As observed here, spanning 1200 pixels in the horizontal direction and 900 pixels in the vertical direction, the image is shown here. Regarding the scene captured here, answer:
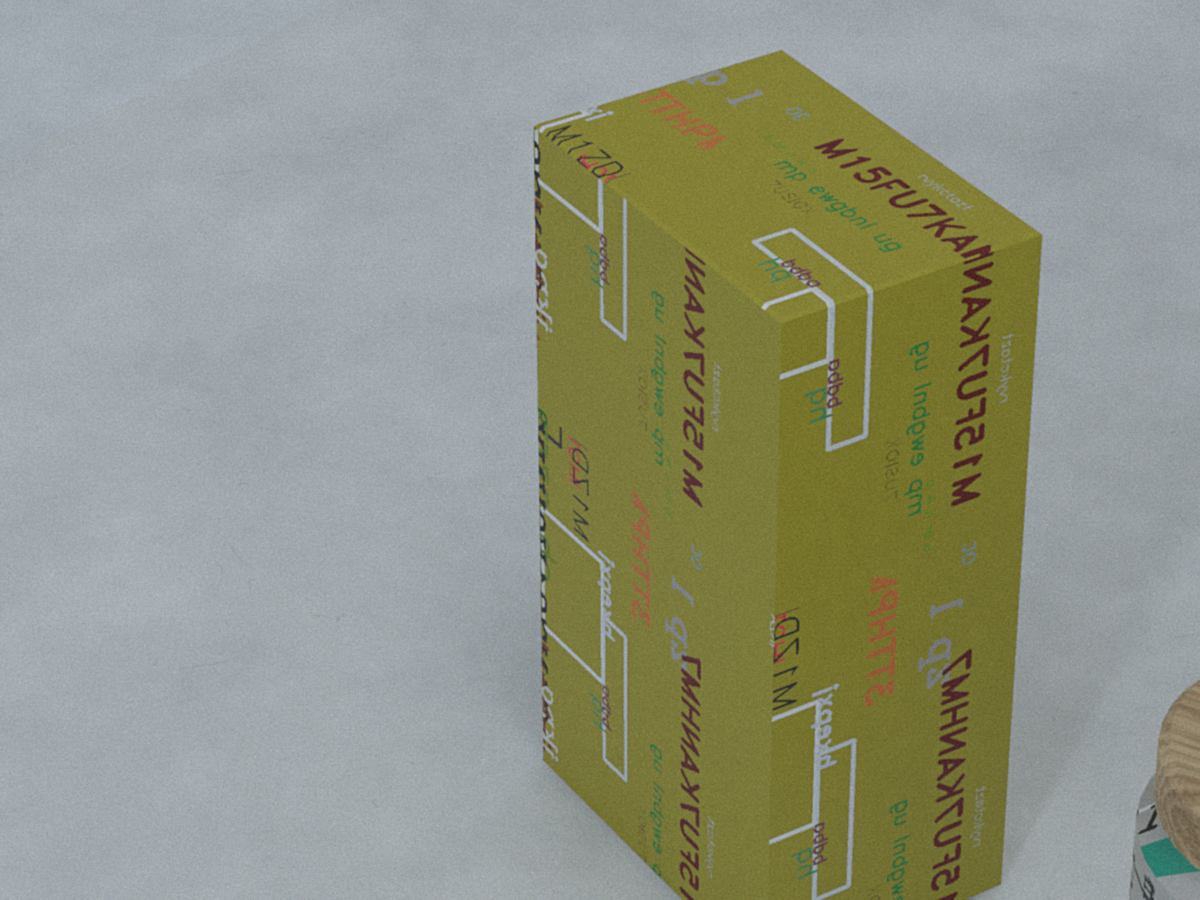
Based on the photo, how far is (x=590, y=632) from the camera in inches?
34.94

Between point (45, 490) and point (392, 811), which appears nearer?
point (392, 811)

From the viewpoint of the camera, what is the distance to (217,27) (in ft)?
8.389

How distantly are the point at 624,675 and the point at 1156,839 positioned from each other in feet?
0.579

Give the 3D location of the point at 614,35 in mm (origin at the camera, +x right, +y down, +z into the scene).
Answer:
(4, -124, 1225)

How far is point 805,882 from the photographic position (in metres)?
0.856

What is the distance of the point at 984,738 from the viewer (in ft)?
2.838

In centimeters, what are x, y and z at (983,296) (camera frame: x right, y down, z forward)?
(7.5, -3.0, 80.0)

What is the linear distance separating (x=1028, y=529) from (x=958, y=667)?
0.162 metres

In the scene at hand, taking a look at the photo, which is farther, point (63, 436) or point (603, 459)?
point (63, 436)

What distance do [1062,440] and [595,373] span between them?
0.226 meters

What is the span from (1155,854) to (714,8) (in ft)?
1.816

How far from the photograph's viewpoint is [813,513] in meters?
0.804

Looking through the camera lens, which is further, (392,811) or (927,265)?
(392,811)

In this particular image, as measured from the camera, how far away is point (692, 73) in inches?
47.43

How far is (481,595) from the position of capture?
98.5cm

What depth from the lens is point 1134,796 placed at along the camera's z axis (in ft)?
3.014
